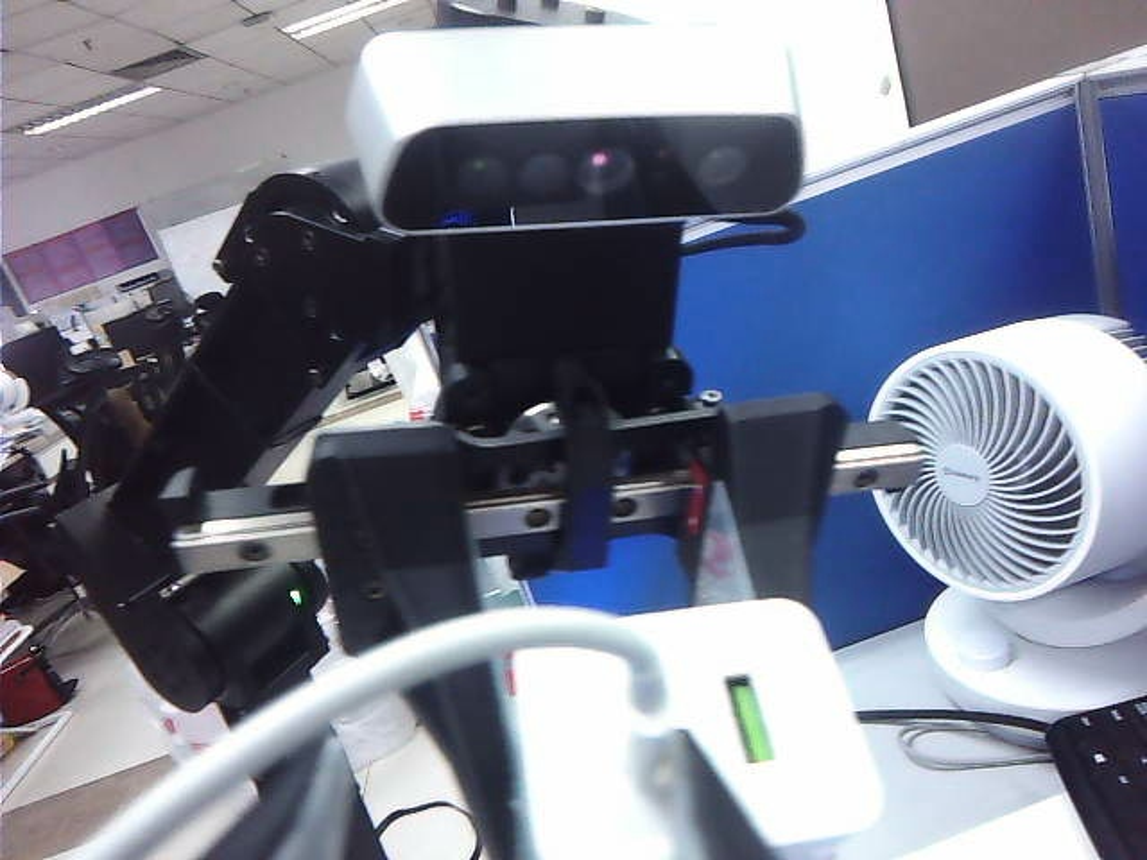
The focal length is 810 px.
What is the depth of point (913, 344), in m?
0.720
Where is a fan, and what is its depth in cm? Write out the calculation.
Location: (1022, 515)
Edge pixels: (1009, 326), (1009, 712)
Size in pixels = 712 − 326 = 386 px
True size ≈ 27.5 cm
Distance from the camera = focal length × true size / size in pixels = 810 × 27.5 / 386 = 57.7 cm
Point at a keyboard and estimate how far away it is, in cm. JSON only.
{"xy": [1097, 748], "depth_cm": 52.2}
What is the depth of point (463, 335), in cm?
18.2
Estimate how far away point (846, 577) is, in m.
0.733
